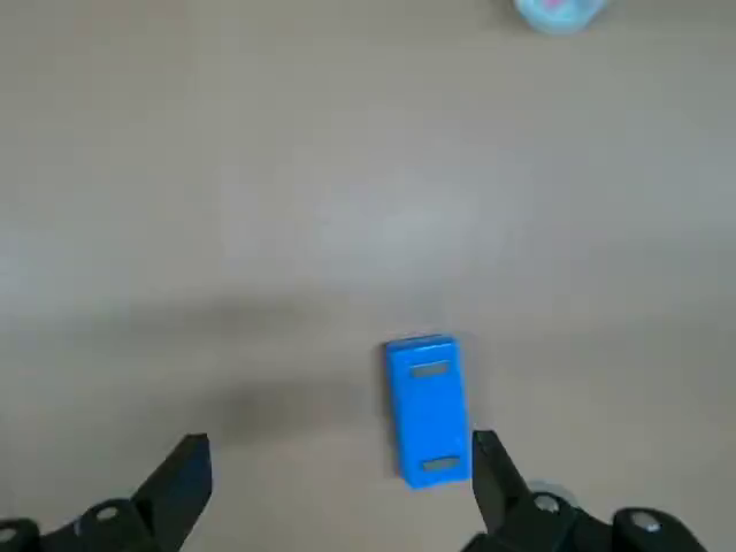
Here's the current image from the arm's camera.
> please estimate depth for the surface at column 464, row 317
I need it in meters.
0.374
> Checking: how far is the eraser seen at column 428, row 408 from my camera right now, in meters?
0.339
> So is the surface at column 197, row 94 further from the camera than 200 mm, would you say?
Yes.
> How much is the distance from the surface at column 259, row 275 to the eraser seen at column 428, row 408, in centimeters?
16.8
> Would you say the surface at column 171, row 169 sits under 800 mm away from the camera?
Yes.
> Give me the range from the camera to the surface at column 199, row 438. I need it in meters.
0.138
